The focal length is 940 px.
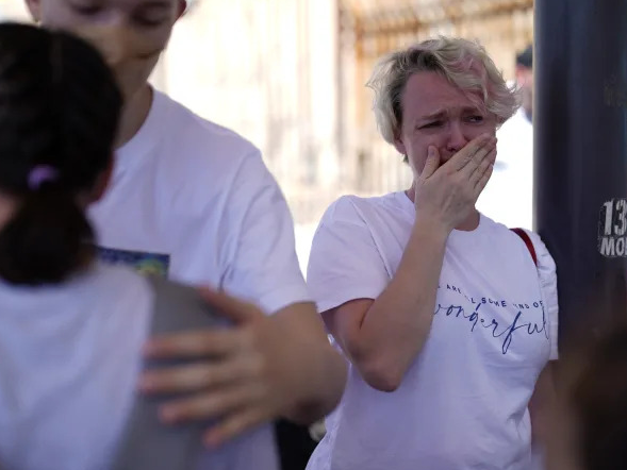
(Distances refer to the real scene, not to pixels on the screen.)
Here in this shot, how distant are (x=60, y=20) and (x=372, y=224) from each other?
83 centimetres

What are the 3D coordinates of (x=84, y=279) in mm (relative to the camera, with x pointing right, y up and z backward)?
(-232, -45, -951)

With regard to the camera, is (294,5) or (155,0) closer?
(155,0)

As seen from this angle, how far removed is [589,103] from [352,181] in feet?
22.2

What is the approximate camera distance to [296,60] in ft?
28.0

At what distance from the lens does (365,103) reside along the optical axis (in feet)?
29.7

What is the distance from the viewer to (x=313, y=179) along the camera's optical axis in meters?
8.45

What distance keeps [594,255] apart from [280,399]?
125 cm

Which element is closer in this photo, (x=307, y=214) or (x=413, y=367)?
(x=413, y=367)

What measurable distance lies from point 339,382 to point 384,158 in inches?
309

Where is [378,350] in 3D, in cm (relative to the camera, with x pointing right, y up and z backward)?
(12, -21, -168)

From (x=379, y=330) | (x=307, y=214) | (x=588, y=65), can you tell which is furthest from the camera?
(x=307, y=214)

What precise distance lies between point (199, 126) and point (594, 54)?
3.63 feet

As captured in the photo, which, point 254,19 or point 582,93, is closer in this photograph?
point 582,93

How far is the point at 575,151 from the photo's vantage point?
6.93 ft

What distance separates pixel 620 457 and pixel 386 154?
26.8 feet

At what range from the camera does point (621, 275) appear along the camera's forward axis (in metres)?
2.16

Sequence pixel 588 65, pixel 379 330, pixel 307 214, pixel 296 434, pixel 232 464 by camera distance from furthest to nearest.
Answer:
pixel 307 214 > pixel 296 434 > pixel 588 65 > pixel 379 330 > pixel 232 464

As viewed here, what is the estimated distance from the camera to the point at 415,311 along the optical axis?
169 cm

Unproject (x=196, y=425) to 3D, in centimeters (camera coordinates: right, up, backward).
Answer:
(-12, -20, -99)

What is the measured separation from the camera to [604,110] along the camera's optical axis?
2085 mm

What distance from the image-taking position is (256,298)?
3.84ft

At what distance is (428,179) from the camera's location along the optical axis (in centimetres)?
185
